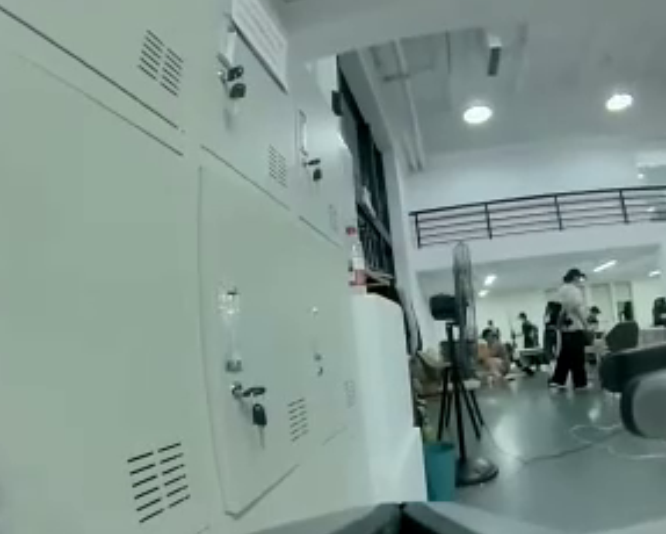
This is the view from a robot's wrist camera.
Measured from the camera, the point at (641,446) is 1478 mm away.
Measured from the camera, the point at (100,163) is 300 mm away.
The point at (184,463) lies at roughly 313 mm from the camera.
